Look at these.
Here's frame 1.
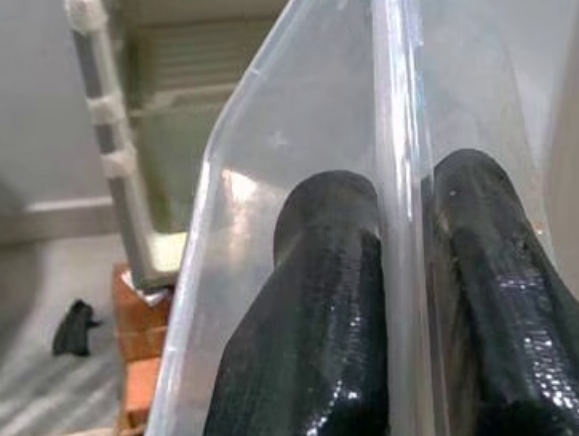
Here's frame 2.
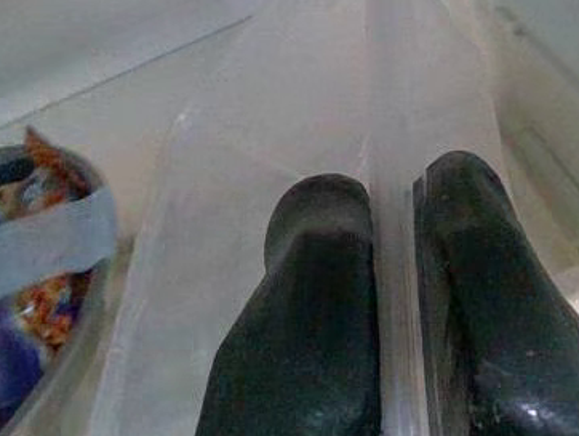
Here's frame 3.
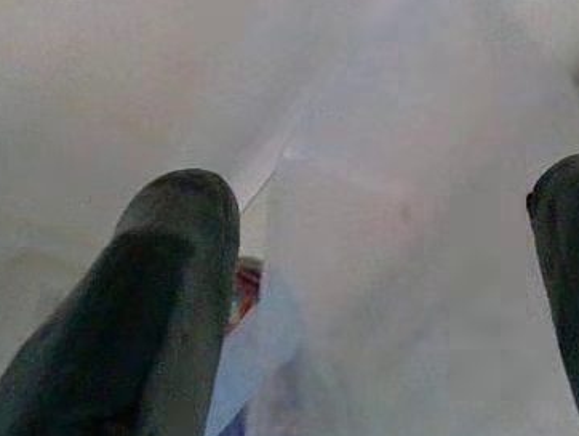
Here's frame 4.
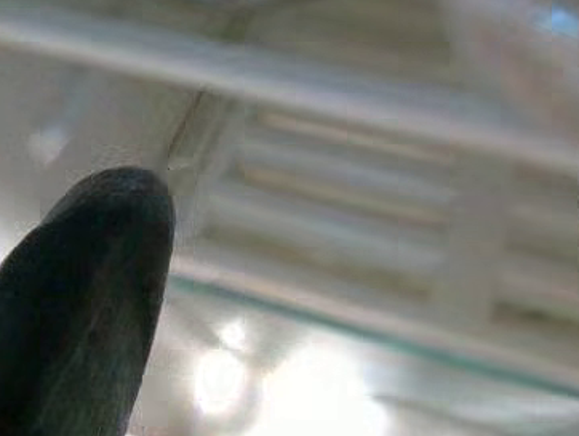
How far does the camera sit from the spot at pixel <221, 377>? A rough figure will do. roughly 519 mm
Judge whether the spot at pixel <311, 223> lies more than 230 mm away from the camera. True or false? true
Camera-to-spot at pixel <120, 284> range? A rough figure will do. roughly 78 mm
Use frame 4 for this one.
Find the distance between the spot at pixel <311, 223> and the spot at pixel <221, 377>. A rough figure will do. roughly 252 mm
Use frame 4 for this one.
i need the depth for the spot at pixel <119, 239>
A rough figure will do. roughly 80 mm
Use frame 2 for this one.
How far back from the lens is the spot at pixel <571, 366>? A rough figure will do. roughly 60 mm
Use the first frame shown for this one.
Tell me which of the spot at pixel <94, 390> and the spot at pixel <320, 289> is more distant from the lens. the spot at pixel <94, 390>
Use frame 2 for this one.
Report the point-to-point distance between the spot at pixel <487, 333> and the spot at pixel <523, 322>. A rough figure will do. roughly 4 mm
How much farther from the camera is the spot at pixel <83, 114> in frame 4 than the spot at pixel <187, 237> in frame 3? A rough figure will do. 218 mm
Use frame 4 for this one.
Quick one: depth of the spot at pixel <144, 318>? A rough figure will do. roughly 88 mm
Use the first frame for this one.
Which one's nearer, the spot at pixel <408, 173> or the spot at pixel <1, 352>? the spot at pixel <408, 173>
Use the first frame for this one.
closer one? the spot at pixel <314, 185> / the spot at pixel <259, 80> the spot at pixel <314, 185>
